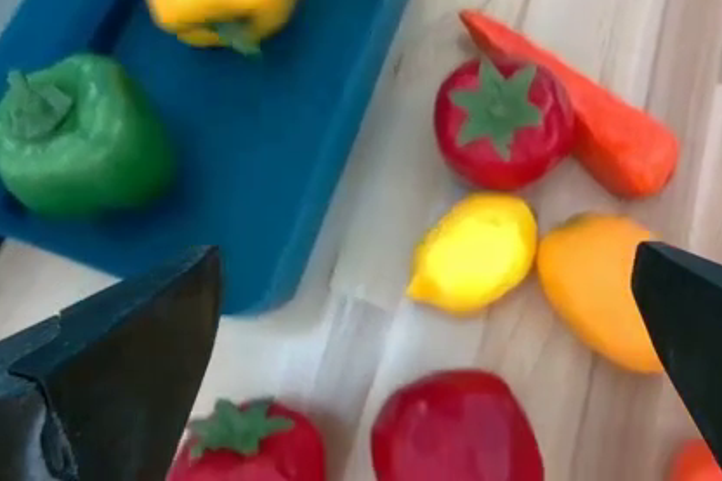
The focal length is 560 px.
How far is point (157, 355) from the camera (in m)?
0.082
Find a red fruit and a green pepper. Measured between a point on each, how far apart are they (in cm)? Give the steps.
Red fruit: at (450, 431), depth ~ 21.4 cm
Green pepper: at (77, 134), depth ~ 25.2 cm
Gap in the image plane ~ 20.0 cm
Depth gap = 25.2 - 21.4 = 3.8 cm
Distance = sqrt(gap in the image plane**2 + depth gap**2) = sqrt(20.0**2 + 3.8**2) = 20.4 cm
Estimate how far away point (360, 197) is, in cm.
31.0
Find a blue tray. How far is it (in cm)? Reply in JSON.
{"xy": [261, 117], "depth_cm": 33.3}
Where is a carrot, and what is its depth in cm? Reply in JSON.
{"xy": [627, 148], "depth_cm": 27.6}
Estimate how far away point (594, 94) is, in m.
0.290
